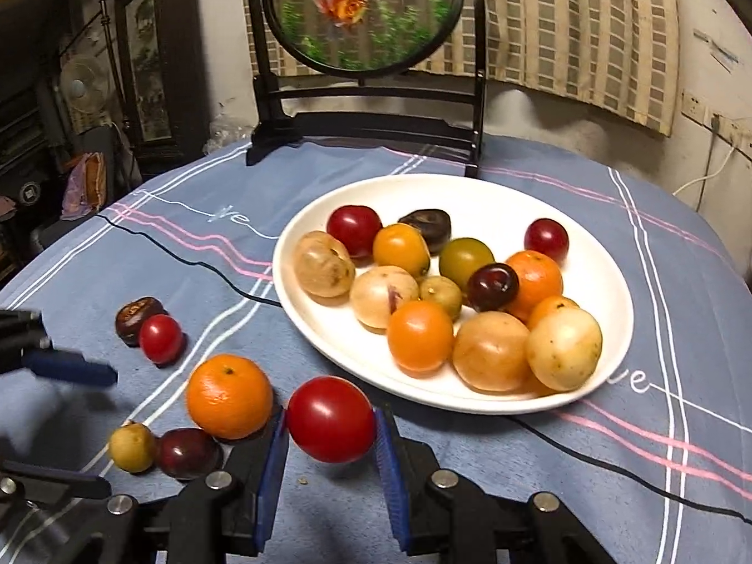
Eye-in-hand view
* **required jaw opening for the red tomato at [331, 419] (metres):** 0.031
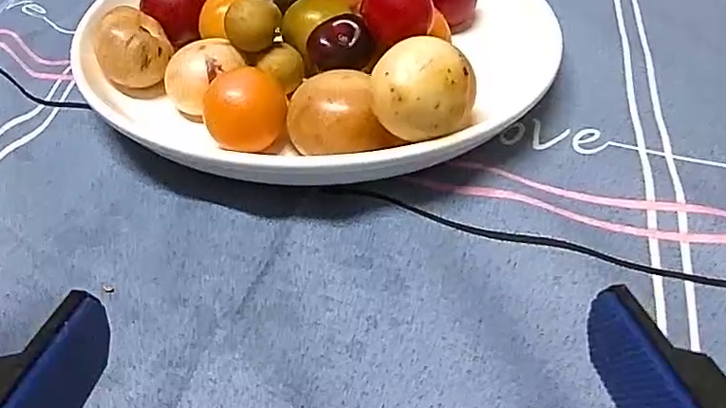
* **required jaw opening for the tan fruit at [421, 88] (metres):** 0.039
